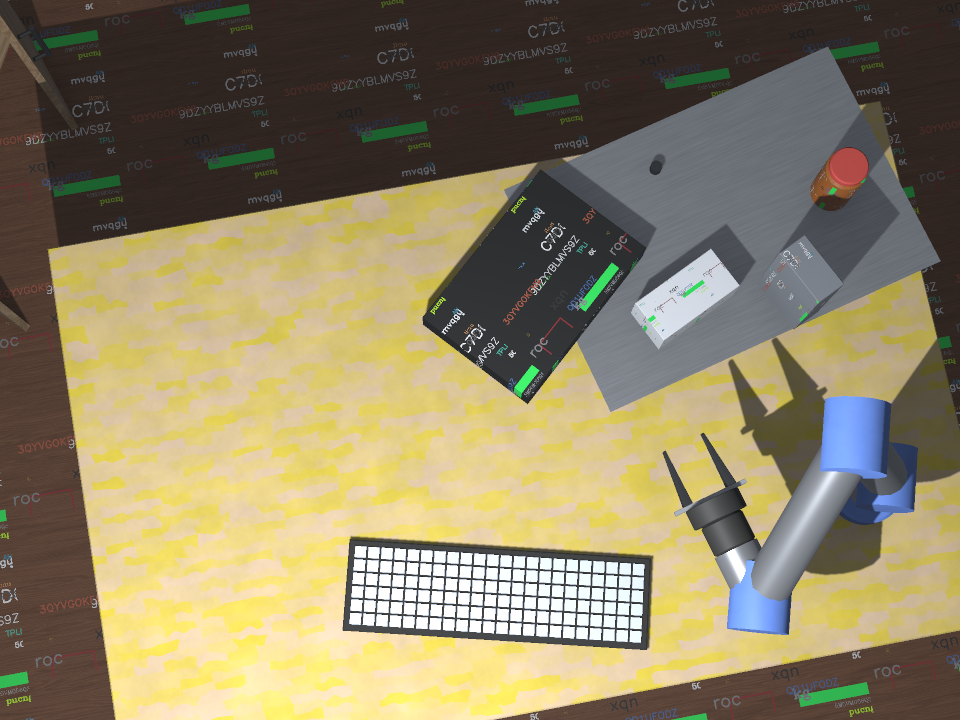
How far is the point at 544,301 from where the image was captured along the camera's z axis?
8.027ft

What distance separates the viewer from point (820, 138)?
2.553 m

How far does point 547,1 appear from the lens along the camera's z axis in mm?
3527

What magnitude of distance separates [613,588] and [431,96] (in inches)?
55.73

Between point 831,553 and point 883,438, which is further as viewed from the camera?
point 831,553

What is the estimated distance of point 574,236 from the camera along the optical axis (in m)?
2.465

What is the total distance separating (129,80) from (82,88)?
0.098m

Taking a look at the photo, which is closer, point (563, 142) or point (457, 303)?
point (457, 303)

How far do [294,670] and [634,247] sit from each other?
0.782 metres

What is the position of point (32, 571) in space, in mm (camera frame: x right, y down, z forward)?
(-875, 414, 3296)

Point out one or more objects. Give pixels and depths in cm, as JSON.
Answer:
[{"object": "keyboard", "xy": [497, 594], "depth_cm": 240.7}, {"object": "jar", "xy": [839, 179], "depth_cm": 239.8}]

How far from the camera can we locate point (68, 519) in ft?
10.878

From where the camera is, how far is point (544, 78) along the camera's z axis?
3.495 m

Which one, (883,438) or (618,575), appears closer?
(883,438)

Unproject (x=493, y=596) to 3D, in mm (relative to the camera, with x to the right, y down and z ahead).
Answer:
(19, 337, 2403)

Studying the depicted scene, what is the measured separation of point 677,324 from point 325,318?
1.699ft

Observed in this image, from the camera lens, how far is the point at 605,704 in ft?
10.685

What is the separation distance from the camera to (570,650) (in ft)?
7.895
